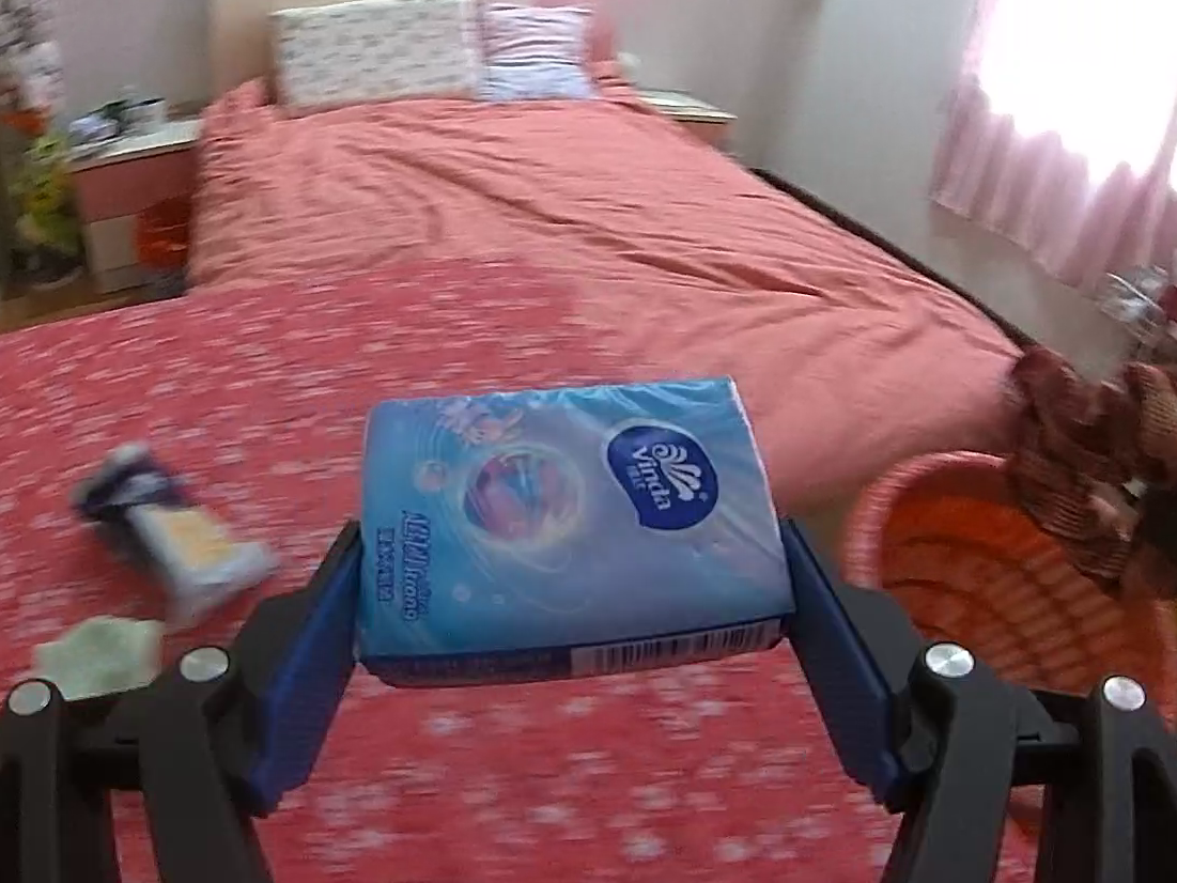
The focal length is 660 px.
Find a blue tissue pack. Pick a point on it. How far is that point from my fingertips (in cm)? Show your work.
Where the fingertips would meet: pixel (580, 544), depth ≈ 13.1 cm
Blue tissue pack: pixel (569, 519), depth ≈ 10.5 cm
Ahead = object depth - fingertip depth = 10.5 - 13.1 = -2.6 cm
Right of the fingertips ≈ -0.2 cm
Down from the fingertips ≈ -1.1 cm
Distance = √(ahead² + right² + down²) = √((-2.6)² + (-0.2)² + (-1.1)²) = 2.8 cm
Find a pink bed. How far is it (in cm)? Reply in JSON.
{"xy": [585, 208], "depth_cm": 133.1}
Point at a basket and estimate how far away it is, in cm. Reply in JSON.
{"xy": [959, 561], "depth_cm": 43.9}
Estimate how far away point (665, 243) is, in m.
1.245
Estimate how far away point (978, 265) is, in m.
2.247
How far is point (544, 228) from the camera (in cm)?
122.6
